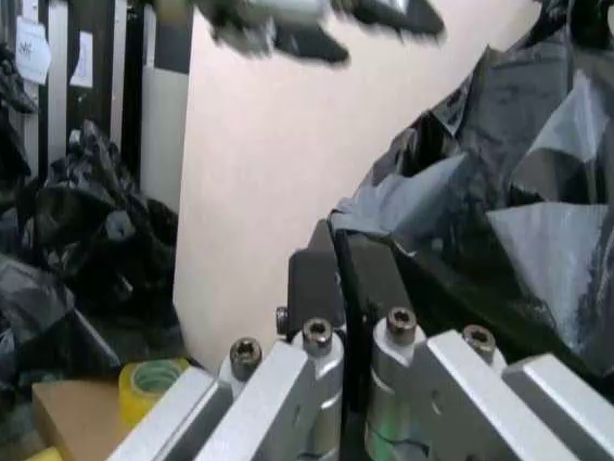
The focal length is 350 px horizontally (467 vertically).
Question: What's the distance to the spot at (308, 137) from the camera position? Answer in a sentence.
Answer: The spot at (308, 137) appears at a camera distance of 54.2 cm.

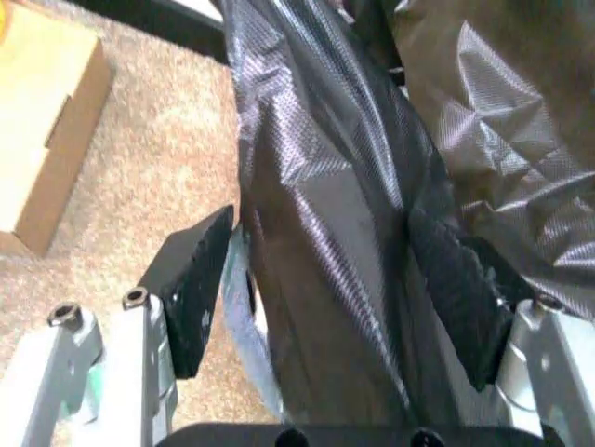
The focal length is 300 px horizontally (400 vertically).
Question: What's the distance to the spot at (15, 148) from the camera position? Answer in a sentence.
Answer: The spot at (15, 148) appears at a camera distance of 27.0 cm.

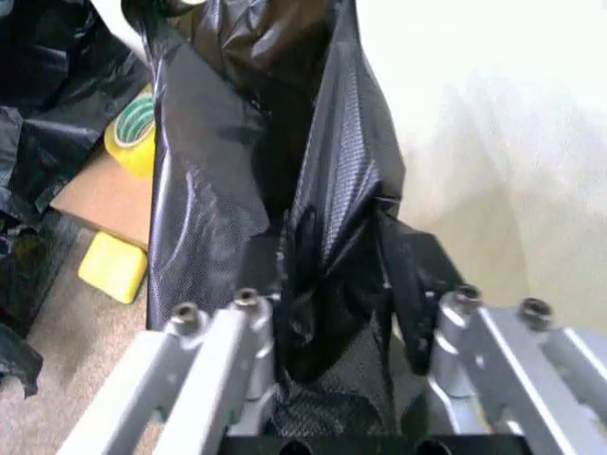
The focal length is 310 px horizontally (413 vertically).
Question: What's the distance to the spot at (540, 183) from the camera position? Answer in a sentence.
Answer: The spot at (540, 183) appears at a camera distance of 22.9 cm.

